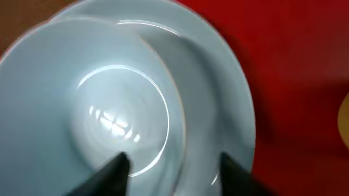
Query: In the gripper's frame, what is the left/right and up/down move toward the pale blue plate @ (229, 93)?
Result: Right by 37 millimeters / up by 24 millimeters
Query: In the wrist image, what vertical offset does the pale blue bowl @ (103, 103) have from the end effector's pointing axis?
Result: Up by 6 millimeters
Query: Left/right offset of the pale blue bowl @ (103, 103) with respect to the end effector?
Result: Left by 57 millimeters
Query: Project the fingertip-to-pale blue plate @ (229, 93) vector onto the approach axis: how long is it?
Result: About 36 millimeters
